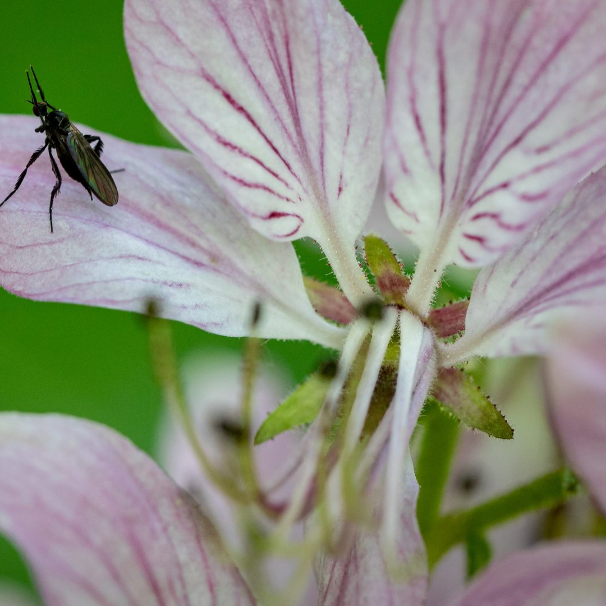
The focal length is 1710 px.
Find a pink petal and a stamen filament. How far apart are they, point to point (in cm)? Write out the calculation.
Pink petal: pixel (91, 235), depth: about 8.4 cm
Stamen filament: pixel (400, 427), depth: about 7.7 cm
Offset across the image: about 1.7 cm
Depth offset = 8.4 - 7.7 = 0.7 cm
Straight-line distance = sqrt(offset across the image^2 + depth offset^2) = sqrt(1.7^2 + 0.7^2) = 1.8 cm
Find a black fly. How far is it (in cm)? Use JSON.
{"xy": [69, 152], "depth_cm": 8.4}
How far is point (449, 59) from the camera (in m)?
0.079
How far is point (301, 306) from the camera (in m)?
0.086
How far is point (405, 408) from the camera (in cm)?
7.8
